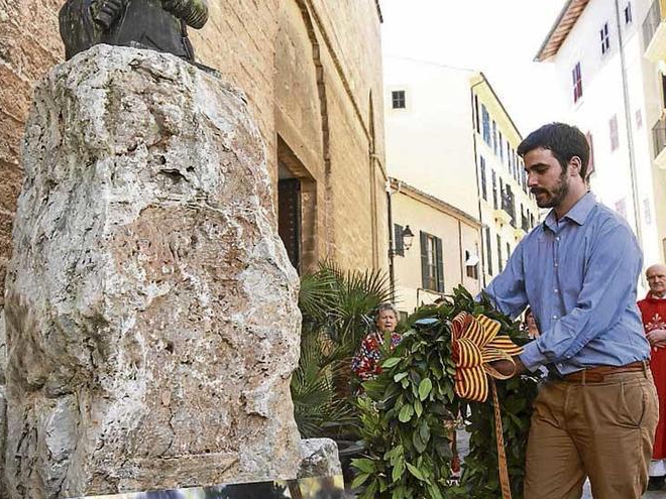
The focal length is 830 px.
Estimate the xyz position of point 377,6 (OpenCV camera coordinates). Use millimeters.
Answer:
(1239, -6697, 22716)

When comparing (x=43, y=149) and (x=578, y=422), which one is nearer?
(x=578, y=422)

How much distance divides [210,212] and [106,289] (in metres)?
0.56

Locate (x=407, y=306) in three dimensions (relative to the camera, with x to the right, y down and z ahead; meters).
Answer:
(2.33, 1.81, 25.85)

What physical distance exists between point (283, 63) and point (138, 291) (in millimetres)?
8899

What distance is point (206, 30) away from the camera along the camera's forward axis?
7.94 meters

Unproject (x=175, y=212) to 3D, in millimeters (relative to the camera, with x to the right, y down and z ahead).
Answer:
(-598, -142, 3172)

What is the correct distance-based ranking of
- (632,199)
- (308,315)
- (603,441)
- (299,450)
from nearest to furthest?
(603,441) → (299,450) → (308,315) → (632,199)

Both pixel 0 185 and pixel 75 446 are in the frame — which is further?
pixel 0 185

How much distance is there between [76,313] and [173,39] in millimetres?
1637

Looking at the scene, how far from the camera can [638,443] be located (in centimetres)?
285

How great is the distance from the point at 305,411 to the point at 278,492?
16.9 feet

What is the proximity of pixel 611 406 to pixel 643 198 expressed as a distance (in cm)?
2299

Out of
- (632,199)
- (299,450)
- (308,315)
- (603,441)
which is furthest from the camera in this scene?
(632,199)

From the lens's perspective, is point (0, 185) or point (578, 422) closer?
point (578, 422)

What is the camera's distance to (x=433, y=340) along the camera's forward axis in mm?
3150

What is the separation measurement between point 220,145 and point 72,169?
0.58 m

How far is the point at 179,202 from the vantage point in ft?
10.5

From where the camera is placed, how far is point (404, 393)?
10.0ft

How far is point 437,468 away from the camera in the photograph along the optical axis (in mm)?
3025

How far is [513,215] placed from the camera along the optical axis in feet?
139

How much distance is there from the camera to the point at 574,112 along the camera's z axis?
31.3 meters

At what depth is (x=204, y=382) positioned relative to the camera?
10.1ft
